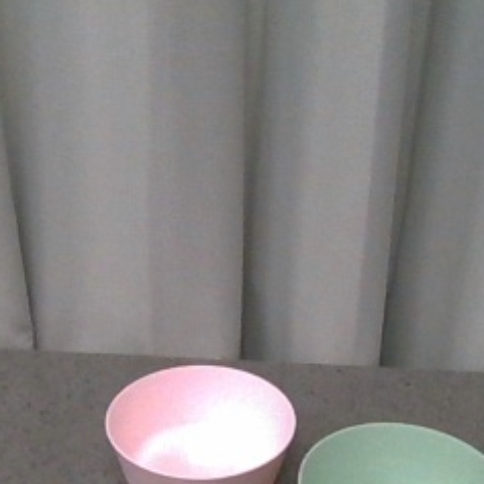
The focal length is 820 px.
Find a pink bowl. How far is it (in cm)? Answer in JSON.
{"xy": [201, 433], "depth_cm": 56.6}
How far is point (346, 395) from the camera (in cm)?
62.2
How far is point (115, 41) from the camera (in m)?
0.53
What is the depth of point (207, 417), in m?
0.57
